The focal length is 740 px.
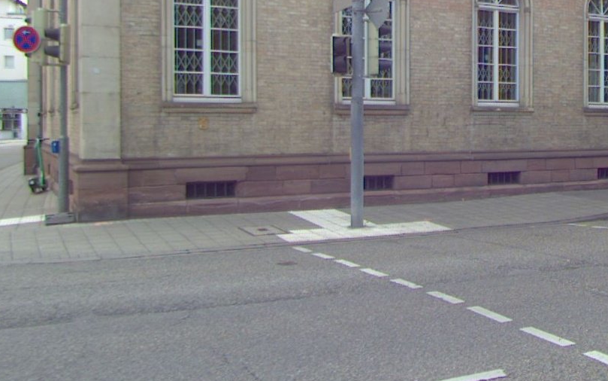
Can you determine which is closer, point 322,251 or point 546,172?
point 322,251

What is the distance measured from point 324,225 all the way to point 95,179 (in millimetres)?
3588

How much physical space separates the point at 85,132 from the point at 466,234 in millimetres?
6065

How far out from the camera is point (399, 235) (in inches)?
425

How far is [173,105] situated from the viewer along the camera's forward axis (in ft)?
41.7

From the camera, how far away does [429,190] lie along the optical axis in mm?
14366

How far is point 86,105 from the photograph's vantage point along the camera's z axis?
40.0ft

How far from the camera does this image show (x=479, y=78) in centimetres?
1505

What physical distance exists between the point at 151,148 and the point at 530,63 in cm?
790

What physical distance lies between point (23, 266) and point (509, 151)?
31.6 ft

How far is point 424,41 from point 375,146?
2270 millimetres

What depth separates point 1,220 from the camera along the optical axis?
13.1 metres

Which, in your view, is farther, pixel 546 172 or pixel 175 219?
pixel 546 172

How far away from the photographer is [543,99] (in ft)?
50.3

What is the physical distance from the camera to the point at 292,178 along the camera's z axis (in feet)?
44.2

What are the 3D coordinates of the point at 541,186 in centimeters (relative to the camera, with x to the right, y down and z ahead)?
(510, -5, 1542)

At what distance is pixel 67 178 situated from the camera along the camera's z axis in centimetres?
1383

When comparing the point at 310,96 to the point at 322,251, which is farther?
the point at 310,96

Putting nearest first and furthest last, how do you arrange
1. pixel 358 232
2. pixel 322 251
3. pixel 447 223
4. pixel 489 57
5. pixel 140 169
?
pixel 322 251 → pixel 358 232 → pixel 447 223 → pixel 140 169 → pixel 489 57

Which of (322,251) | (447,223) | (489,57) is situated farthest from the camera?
(489,57)

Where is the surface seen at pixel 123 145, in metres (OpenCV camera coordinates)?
(-2.79, -0.71, 12.50)

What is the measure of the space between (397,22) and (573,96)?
4.62 metres

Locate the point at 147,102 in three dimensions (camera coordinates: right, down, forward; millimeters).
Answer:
(-2457, -1385, 12560)
